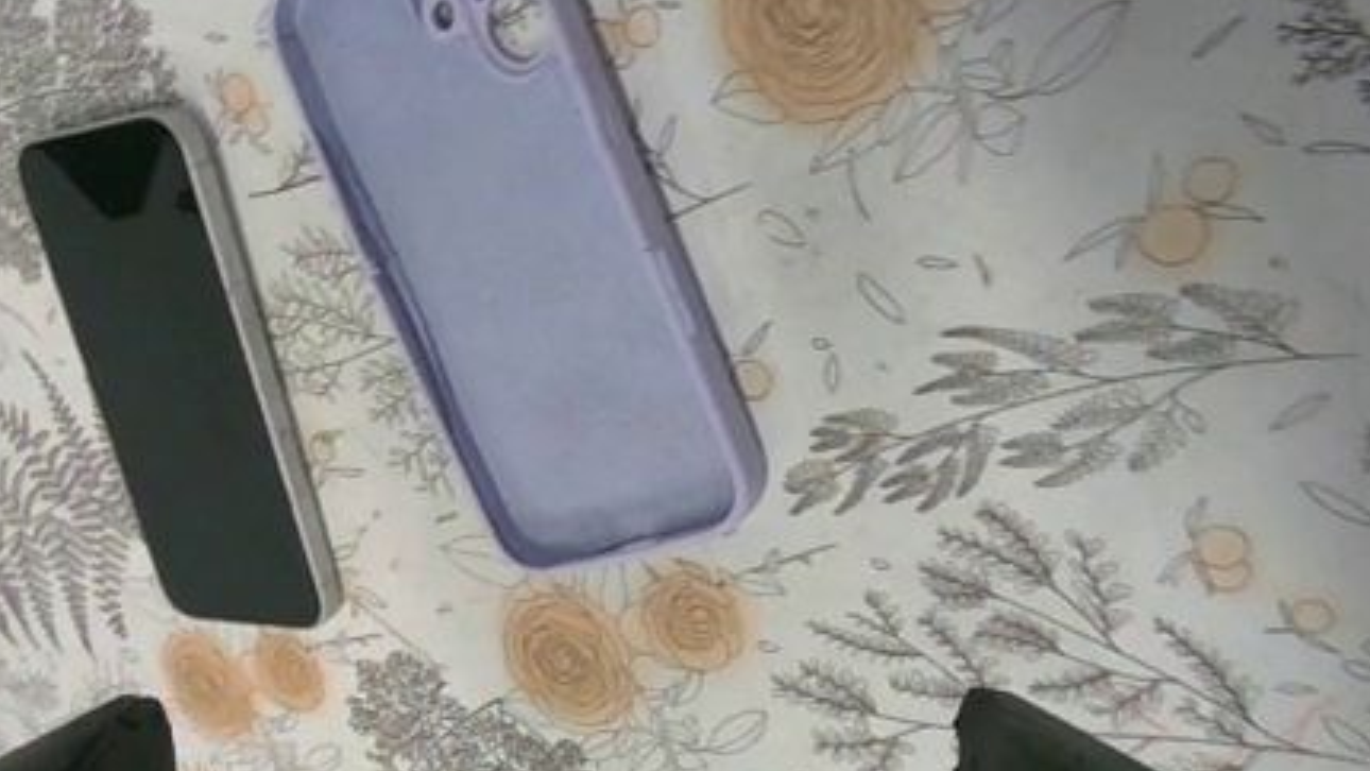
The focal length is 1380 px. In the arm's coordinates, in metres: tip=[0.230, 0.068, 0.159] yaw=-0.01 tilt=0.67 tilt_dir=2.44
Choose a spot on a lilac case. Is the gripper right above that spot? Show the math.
Lilac case: pixel (555, 294)
Spot straight below the gripper: (982, 333)
Error right in the picture ≈ -0.097 m
Error up in the picture ≈ -0.007 m (measured parallel to the ground, though from here the point appears above the landing spot)
Picture right, in the arm's axes = (cos(yaw), sin(yaw)) = (cos(-0.01), sin(-0.01)) = (1.000, -0.010)
Picture up, in the arm's axes = (-sin(yaw), cos(yaw)) = (0.010, 1.000)
Move = error right × picture right + error up × picture up = -0.097 × (1.000, -0.010) + (-0.007) × (0.010, 1.000) = (-0.097, -0.006) m
Target = tip + move = (0.230, 0.068) + (-0.097, -0.006) = (0.133, 0.062) m
Distance to move = √((-0.097)² + (-0.006)²) = 0.097 m
Lined up (within 0.02 m)? 0.097 ≥ 0.02, so no
